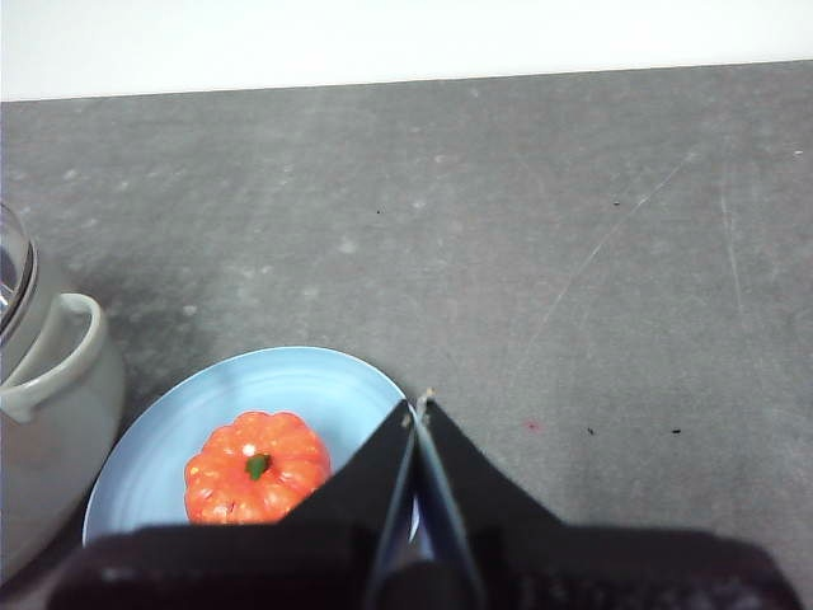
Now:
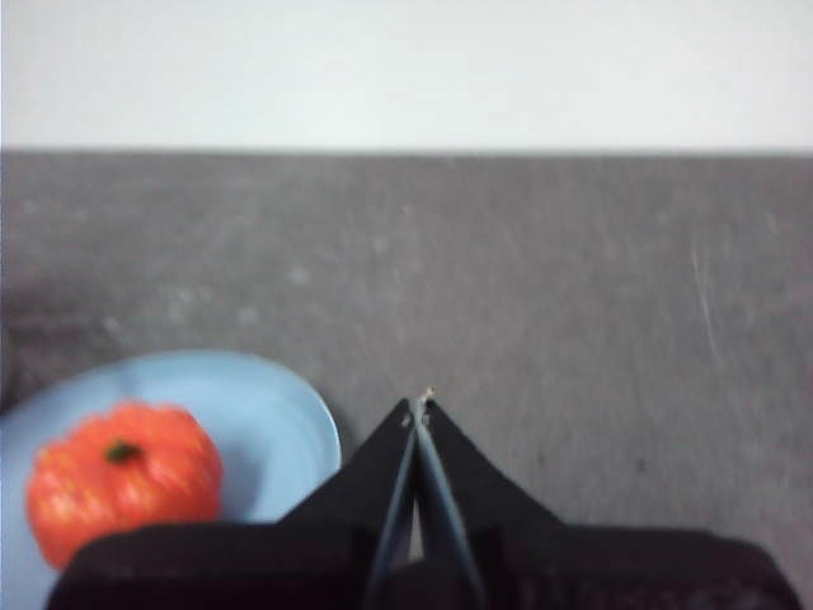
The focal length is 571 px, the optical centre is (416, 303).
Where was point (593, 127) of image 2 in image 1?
[621, 42]
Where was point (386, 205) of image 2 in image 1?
[418, 153]
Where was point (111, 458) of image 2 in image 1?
[249, 469]
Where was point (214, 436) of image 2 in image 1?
[309, 422]
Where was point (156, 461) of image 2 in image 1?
[286, 468]
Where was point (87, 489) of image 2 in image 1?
[238, 499]
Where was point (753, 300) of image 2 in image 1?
[778, 251]
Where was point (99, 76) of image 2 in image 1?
[106, 21]
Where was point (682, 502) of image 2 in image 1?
[710, 464]
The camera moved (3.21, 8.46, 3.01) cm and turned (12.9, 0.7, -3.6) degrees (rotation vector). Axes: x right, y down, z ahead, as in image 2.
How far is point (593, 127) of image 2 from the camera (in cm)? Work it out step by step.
In image 1: (621, 42)
Lens distortion: small
Corrected for the turn = (621, 42) rotated by (-12.9, -0.7, 3.6) degrees = (610, 198)
Disparity in y = 198 - 127 = 71 px
Pixels from centre = 198 - 303 = -105 px
Depth = (focal length · move down - pixels from centre · move ahead) / disparity = (571 · 8.46 - (-105) · 3.01) / 71 = (4830.66 - (-316.05)) / 71 = 5146.71 / 71 = 72.5 cm
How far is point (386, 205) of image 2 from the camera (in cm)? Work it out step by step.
In image 1: (418, 153)
Lens distortion: small
Corrected for the turn = (418, 153) rotated by (-12.9, -0.7, 3.6) degrees = (416, 285)
Disparity in y = 285 - 205 = 80 px
Pixels from centre = 285 - 303 = -18 px
Depth = (focal length · move down - pixels from centre · move ahead) / disparity = (571 · 8.46 - (-18) · 3.01) / 80 = (4830.66 - (-54.18)) / 80 = 4884.84 / 80 = 61.1 cm
